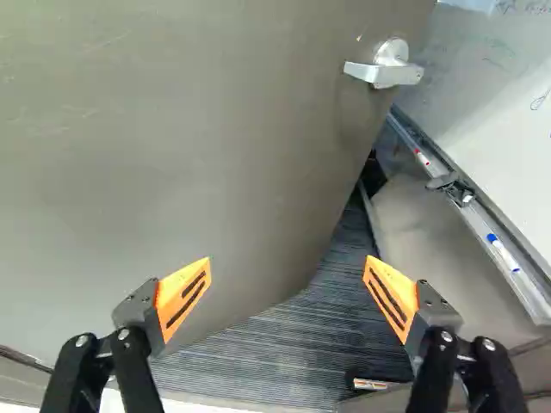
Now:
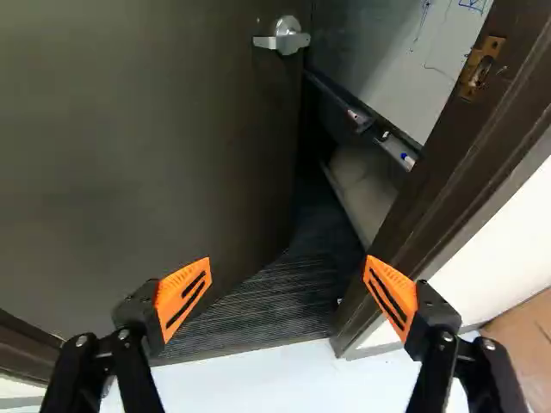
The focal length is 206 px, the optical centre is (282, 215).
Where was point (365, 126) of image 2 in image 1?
[442, 183]
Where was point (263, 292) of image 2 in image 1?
[268, 336]
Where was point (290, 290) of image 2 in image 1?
[299, 343]
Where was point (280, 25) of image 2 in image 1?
[383, 50]
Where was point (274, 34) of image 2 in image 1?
[373, 62]
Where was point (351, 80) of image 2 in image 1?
[428, 116]
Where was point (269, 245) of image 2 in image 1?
[288, 285]
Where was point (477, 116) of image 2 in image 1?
out of view
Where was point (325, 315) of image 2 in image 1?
[335, 390]
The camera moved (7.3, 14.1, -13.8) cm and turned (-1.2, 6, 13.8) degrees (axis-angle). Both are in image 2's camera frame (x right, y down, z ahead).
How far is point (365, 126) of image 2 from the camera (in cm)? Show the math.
Match in image 1: (442, 183)
Lens distortion: small
Without the rotation = (442, 183) rotated by (1.2, -6, -13.8) degrees = (399, 148)
Shift in x = 399 - 365 = 34 px
Pixels from centre = 399 - 282 = 117 px
Depth = (focal length * move right - pixels from centre * move ahead) / shift = (206 * 7.3 - 117 * (-13.8)) / 34 = (1503.8 - (-1614.6)) / 34 = 3118.4 / 34 = 91.7 cm
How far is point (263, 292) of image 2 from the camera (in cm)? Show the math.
Match in image 1: (268, 336)
Lens distortion: small
Without the rotation = (268, 336) rotated by (1.2, -6, -13.8) degrees = (275, 333)
Shift in y = 333 - 292 = 41 px
Pixels from centre = 333 - 215 = 118 px
Depth = (focal length * move down - pixels from centre * move ahead) / shift = (206 * 14.1 - 118 * (-13.8)) / 41 = (2904.6 - (-1628.4)) / 41 = 4533 / 41 = 110.6 cm
